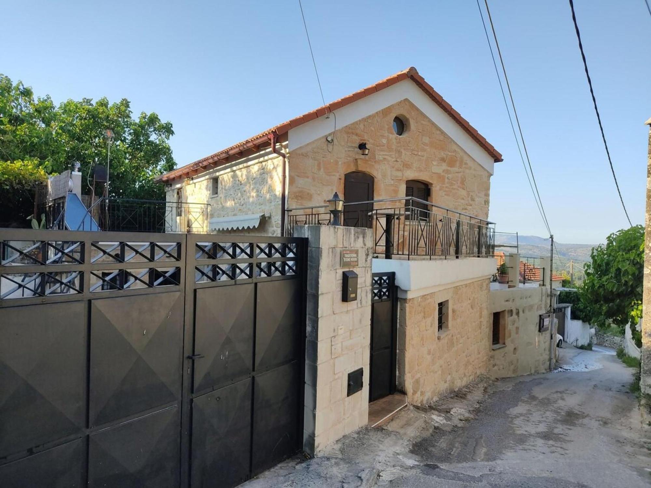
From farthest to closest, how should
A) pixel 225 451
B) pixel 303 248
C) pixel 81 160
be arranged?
pixel 81 160 > pixel 303 248 > pixel 225 451

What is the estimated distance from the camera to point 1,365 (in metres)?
2.49

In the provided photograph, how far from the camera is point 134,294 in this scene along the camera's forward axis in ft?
10.5

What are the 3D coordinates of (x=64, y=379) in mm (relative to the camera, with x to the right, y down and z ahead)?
(-1799, 934, 2777)

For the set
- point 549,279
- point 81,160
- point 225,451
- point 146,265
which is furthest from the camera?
point 81,160

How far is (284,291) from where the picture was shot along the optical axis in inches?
180

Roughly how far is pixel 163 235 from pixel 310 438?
2955 millimetres

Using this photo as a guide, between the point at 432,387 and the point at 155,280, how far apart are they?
19.8 ft

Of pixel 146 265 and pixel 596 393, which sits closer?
pixel 146 265

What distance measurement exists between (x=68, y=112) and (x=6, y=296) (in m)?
22.0

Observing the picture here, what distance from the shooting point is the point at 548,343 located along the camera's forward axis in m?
13.8

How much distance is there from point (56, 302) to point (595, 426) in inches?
328

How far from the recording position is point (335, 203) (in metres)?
5.31

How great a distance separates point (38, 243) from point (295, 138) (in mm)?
6322

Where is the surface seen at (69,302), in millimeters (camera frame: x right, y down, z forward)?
(-1788, 405, 2812)

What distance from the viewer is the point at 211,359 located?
3.76 meters

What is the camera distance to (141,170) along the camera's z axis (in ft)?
69.7

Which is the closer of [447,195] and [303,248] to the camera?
[303,248]

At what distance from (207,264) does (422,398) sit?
526 cm

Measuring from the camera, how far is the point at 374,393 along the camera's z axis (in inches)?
255

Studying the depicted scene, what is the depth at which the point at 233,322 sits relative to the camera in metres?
3.99

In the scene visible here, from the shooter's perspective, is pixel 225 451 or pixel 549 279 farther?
pixel 549 279

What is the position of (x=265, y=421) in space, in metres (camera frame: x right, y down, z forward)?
(-0.65, 1.91, 4.34)
